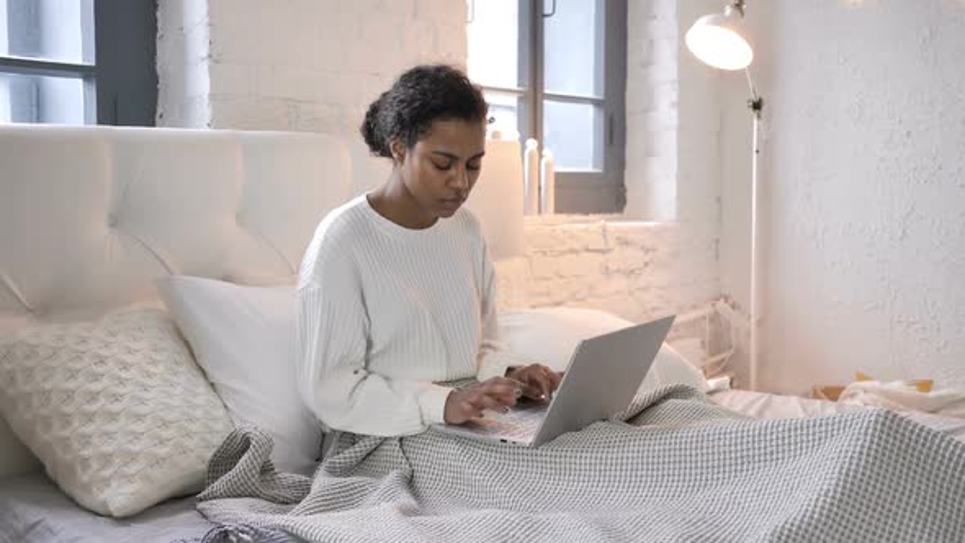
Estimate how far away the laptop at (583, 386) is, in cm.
142.1
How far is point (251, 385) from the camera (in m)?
1.621
